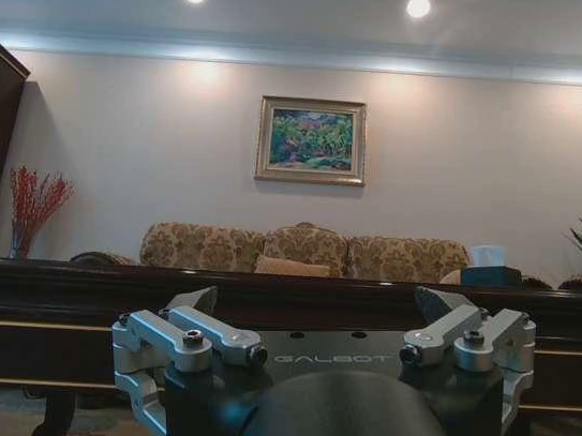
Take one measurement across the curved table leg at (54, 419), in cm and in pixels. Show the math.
Actual span ≈ 8.3 cm
Edge pixels: (45, 416), (70, 425)
Apparent span = √((70 - 45)² + (425 - 416)²) = 27 px
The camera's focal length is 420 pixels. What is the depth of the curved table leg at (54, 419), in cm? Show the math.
Distance = focal length · actual span / apparent span = 420 · 8.3 / 27 = 129.1 cm
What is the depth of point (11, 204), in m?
2.937
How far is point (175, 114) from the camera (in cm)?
316.1
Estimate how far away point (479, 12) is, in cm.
296.1
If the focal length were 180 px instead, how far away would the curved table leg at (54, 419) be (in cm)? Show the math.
Distance = focal length · actual span / apparent span = 180 · 8.3 / 27 = 55.3 cm
